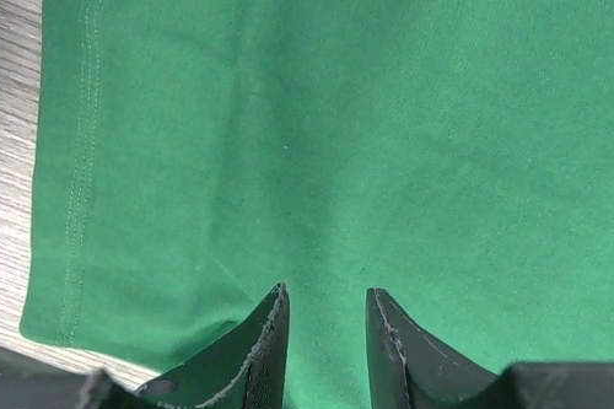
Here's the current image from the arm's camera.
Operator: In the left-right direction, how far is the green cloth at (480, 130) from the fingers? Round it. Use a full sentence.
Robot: Relative to the jaws, the side-to-side position of the green cloth at (480, 130) is 6 cm to the right.
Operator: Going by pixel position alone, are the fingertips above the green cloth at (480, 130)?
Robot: No.
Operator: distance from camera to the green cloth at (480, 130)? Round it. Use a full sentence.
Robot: The distance from the camera to the green cloth at (480, 130) is 19 cm.
